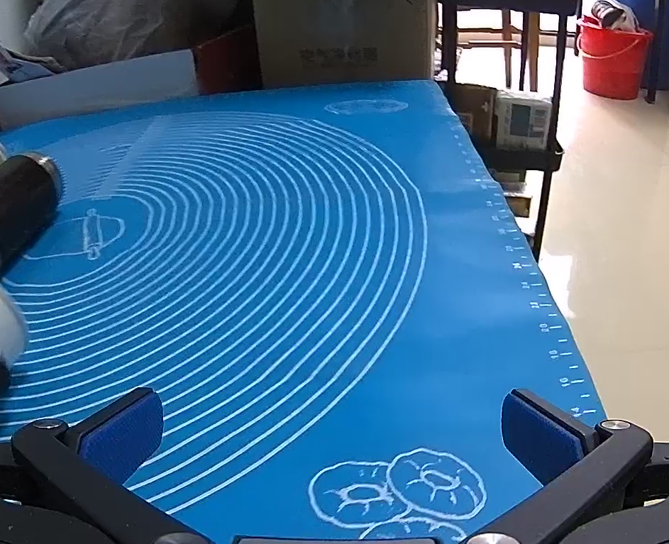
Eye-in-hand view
Input: Determine the distance from the surface at (x=645, y=112) to the surface at (x=273, y=342). In centimetres, please.
Output: 222.8 cm.
Input: Determine the distance from the surface at (x=446, y=130) to the surface at (x=217, y=496). In centimetres, please.
Output: 41.5 cm.
Input: Determine the distance from the surface at (x=4, y=277) to the surface at (x=13, y=191). In centimetres, please.
Output: 6.7 cm.
Input: closer to camera: the surface at (x=217, y=496) or the surface at (x=273, y=342)?
Output: The surface at (x=217, y=496).
Input: What's the camera depth reading for the surface at (x=645, y=112) in centimetres?
Output: 189.8 cm.
